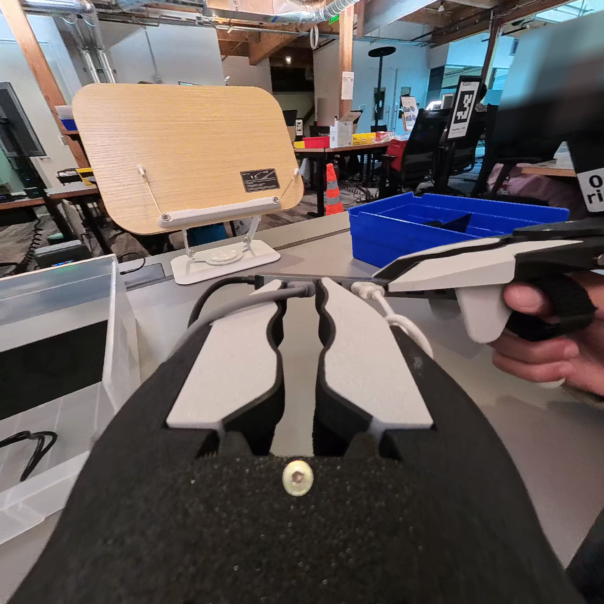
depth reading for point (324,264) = 21in
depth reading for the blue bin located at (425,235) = 15in
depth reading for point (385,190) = 137in
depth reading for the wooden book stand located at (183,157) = 17in
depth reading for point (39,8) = 123in
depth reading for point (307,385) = 11in
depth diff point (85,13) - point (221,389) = 129in
